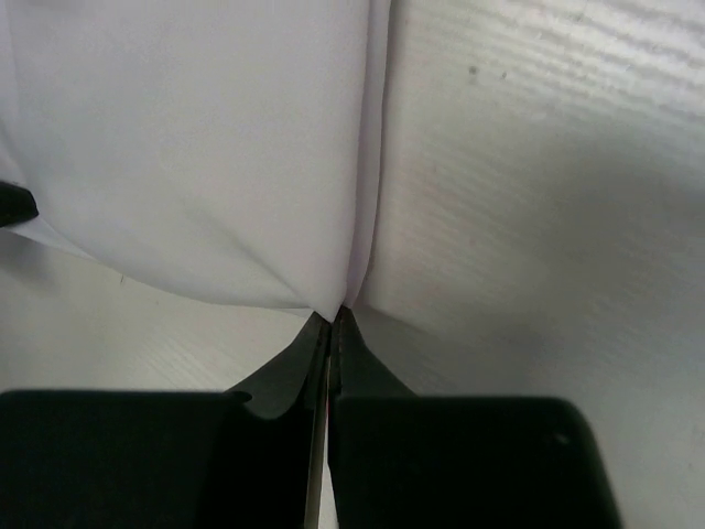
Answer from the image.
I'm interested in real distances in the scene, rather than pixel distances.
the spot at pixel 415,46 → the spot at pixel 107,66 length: 127 mm.
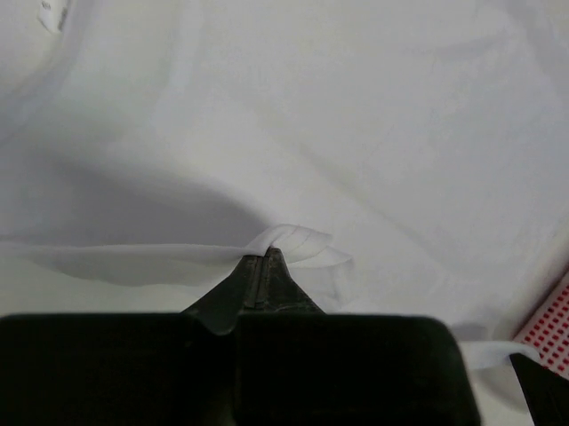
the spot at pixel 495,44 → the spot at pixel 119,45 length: 328 mm.
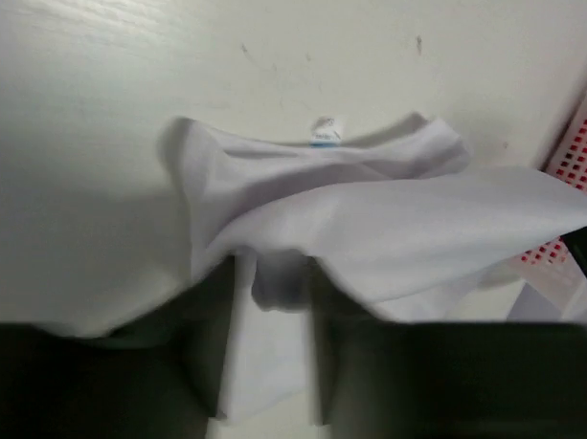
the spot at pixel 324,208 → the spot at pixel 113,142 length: 96 mm.
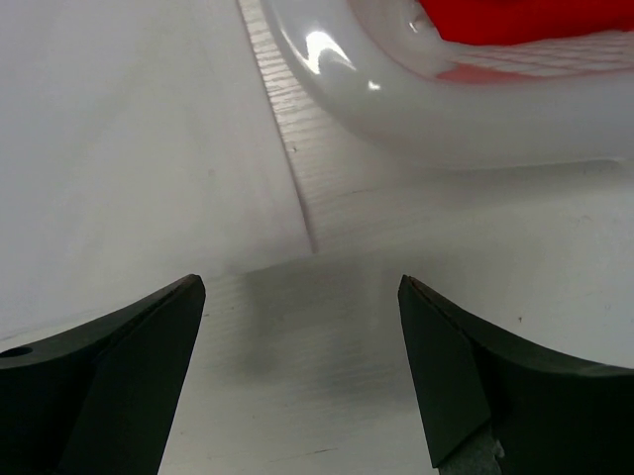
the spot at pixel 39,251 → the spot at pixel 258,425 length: 139 mm.
